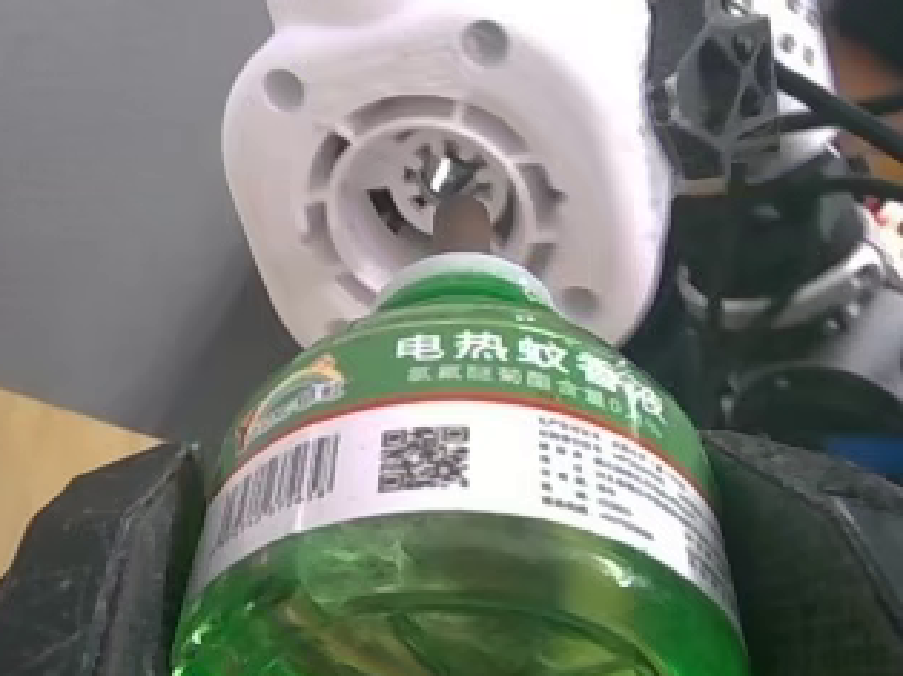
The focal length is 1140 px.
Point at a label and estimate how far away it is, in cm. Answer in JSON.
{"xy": [477, 454], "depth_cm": 7.6}
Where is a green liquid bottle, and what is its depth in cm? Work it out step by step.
Pixel: (462, 660)
Endpoints: (181, 626), (716, 522)
Apparent span = sqrt((716 - 181)^2 + (626 - 522)^2) = 545 px
Physical span ≈ 3.9 cm
Distance from the camera = focal length * physical span / apparent span = 1140 * 3.9 / 545 = 8.2 cm
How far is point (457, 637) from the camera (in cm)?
7.6
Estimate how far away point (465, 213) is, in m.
0.14
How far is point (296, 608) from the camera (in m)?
0.08
